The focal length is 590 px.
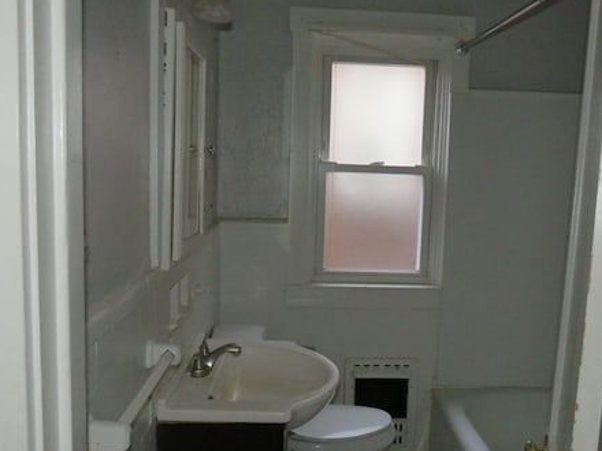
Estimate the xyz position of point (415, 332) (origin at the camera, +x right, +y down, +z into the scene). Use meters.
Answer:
(0.56, 0.53, 2.81)

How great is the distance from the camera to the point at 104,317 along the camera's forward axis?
1.11 m

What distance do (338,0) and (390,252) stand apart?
3.97 feet

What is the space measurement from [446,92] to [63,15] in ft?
7.72

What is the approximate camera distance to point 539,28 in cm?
269

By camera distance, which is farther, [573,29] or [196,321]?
[573,29]

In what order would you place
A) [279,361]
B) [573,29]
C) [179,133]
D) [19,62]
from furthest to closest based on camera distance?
[573,29] > [279,361] > [179,133] > [19,62]

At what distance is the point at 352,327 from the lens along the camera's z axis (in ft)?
9.22

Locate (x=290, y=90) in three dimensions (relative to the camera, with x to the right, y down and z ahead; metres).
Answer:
(-0.04, -0.62, 2.73)

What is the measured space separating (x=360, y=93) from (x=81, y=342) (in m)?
2.36

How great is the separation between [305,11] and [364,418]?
1.79 meters

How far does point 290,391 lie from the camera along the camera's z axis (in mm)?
2065

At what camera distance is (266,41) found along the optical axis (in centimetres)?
271

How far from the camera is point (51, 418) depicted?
611mm

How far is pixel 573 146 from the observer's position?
8.89 ft

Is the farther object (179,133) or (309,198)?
(309,198)

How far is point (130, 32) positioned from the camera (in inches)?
50.6

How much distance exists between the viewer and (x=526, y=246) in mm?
2767

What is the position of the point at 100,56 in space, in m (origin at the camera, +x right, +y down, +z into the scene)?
(-0.35, -0.30, 1.08)

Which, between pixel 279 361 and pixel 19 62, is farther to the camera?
pixel 279 361

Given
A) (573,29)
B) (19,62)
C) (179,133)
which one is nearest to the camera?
(19,62)

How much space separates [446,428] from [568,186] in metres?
1.28

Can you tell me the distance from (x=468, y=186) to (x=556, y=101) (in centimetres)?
57
